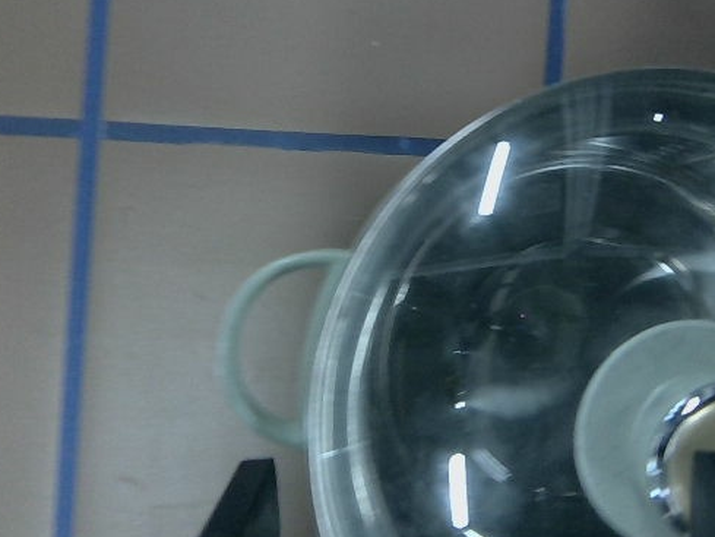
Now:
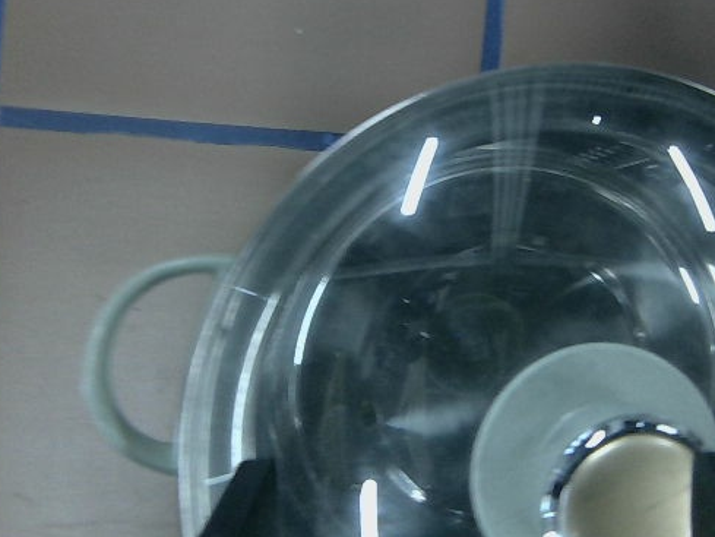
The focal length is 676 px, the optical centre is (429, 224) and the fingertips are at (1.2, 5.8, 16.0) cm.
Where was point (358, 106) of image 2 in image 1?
[430, 112]
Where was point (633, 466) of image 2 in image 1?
out of view
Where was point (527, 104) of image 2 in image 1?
[597, 108]
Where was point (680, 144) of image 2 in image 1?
out of view
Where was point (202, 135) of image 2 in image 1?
[289, 143]
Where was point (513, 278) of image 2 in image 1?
[584, 270]
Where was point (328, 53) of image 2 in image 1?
[401, 63]
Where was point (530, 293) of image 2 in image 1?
[599, 284]
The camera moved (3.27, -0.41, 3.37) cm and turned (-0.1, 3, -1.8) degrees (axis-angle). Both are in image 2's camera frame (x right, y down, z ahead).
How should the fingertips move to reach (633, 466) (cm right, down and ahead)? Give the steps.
Same point in image 1: out of view, so can't triangulate
Depth ≈ 19.3 cm
Right of the camera = (x - centre x) * depth / focal length = (633 - 429) * 19.3 / 676 = 5.8 cm
Down from the camera = (y - centre y) * depth / focal length = (466 - 224) * 19.3 / 676 = 6.9 cm
Offset = (right, down, depth) - fingertips = (5.8, 6.9, 19.3) - (1.2, 5.8, 16.0) = (4.6, 1.1, 3.3) cm
Would closing now pinch that exact spot? no
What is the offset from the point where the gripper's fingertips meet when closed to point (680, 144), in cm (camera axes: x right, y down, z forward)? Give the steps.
Same point in image 1: out of view, so can't triangulate
Depth ≈ 24.9 cm
Right of the camera = (x - centre x) * depth / focal length = (680 - 429) * 24.9 / 676 = 9.2 cm
Down from the camera = (y - centre y) * depth / focal length = (144 - 224) * 24.9 / 676 = -2.9 cm
Offset = (right, down, depth) - fingertips = (9.2, -2.9, 24.9) - (1.2, 5.8, 16.0) = (8.0, -8.7, 8.9) cm
Would closing now pinch that exact spot? no
